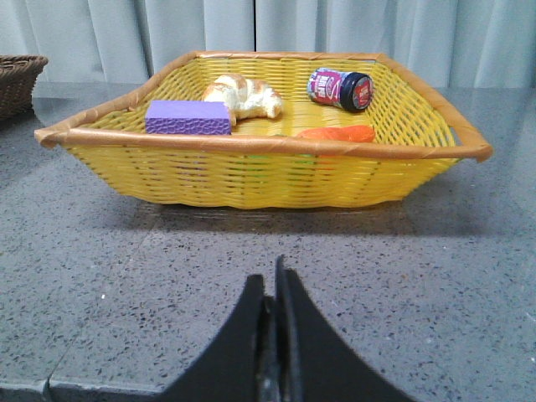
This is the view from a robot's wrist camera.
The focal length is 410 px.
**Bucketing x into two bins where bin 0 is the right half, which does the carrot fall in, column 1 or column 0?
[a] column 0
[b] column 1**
[a]

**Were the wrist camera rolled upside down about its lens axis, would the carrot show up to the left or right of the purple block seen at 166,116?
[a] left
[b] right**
[a]

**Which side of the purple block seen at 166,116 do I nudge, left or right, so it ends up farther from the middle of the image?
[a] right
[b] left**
[a]

